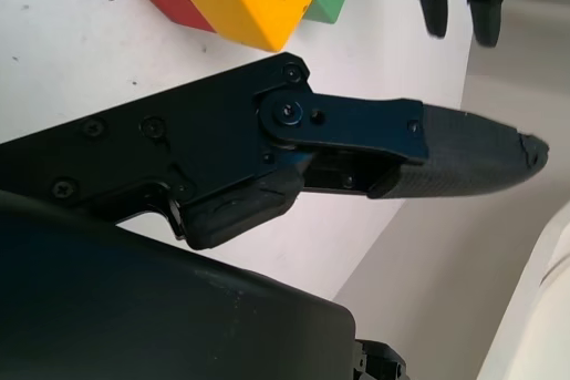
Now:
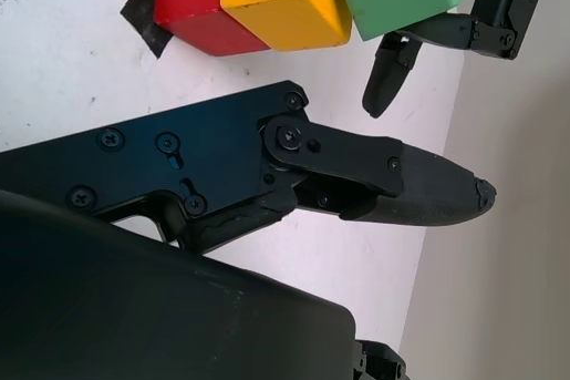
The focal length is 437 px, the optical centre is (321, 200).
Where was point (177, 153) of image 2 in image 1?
on the gripper
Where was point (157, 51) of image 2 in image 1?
out of view
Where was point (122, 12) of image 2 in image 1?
out of view
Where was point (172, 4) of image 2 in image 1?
out of view
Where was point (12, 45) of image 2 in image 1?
out of view
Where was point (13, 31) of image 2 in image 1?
out of view
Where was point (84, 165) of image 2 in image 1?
on the gripper
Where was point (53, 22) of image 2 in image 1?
out of view
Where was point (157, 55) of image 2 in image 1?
out of view
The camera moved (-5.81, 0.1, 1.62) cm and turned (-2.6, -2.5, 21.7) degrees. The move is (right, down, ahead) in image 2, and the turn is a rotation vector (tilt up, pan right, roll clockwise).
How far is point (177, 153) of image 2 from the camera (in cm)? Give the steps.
In image 1: it moves with the camera, so can't triangulate
Estimated depth ≈ 8.2 cm
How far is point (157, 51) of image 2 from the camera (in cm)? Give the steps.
In image 1: out of view, so can't triangulate
Estimated depth ≈ 23.2 cm
